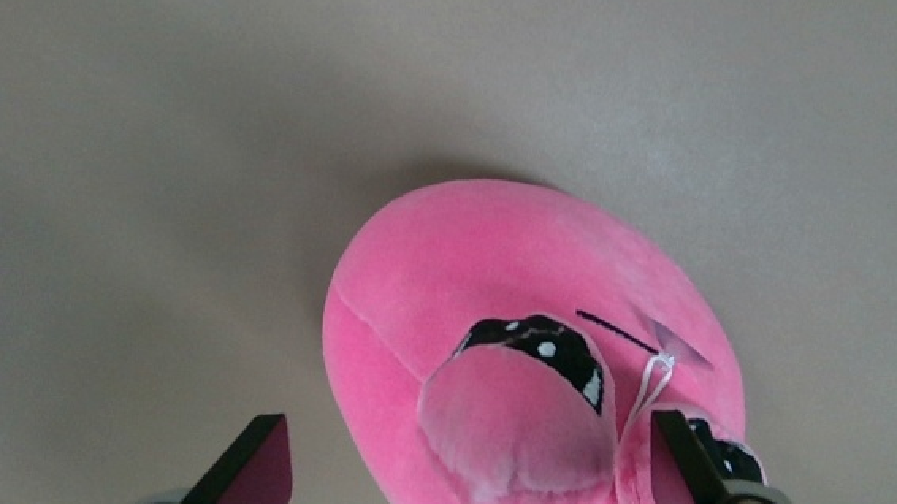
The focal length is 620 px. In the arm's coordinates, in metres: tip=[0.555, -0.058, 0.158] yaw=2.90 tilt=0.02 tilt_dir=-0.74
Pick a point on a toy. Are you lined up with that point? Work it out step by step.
Toy: pixel (523, 294)
Going straight down, the gripper lands at: (480, 361)
Gap right in the image ~ 0.015 m
Gap up in the image ~ 0.011 m
Image right, in the arm's axes = (cos(yaw), sin(yaw)) = (cos(2.90), sin(2.90)) = (-0.971, 0.239)
Image up, in the arm's axes = (-sin(yaw), cos(yaw)) = (-0.239, -0.971)
Move = gap right * image right + gap up * image up = 0.015 * (-0.971, 0.239) + 0.011 * (-0.239, -0.971) = (-0.017, -0.007) m
Target = tip + move = (0.555, -0.058) + (-0.017, -0.007) = (0.538, -0.065) m
Distance to move = sqrt((-0.017)**2 + (-0.007)**2) = 0.018 m
Lined up (within 0.02 m)? 0.018 < 0.02, so yes
